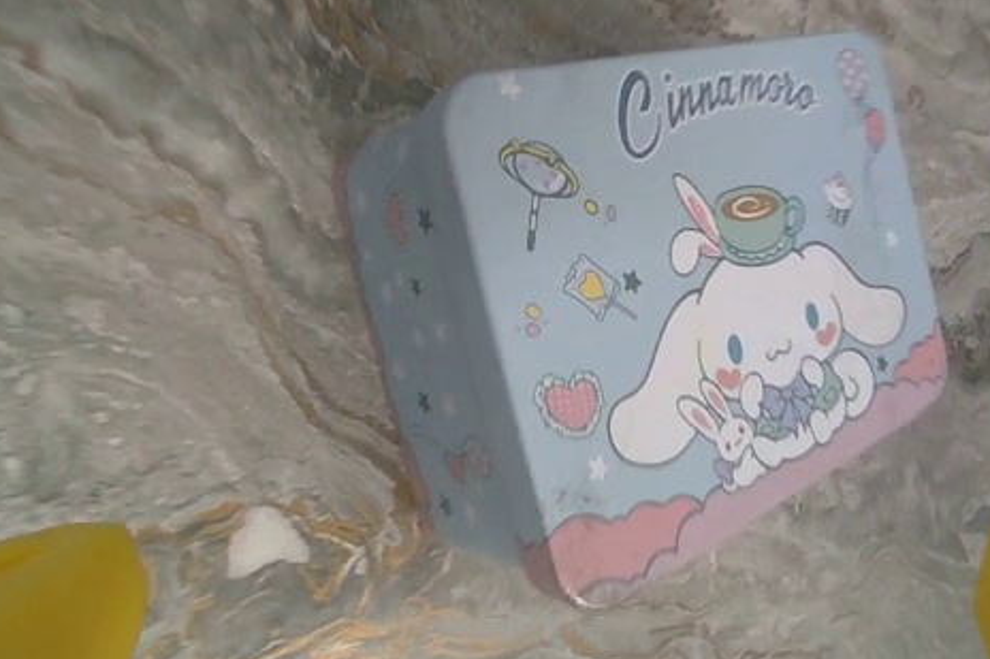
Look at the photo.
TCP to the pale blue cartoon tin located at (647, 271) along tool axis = 12 centimeters
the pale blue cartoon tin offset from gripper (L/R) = right by 2 centimeters
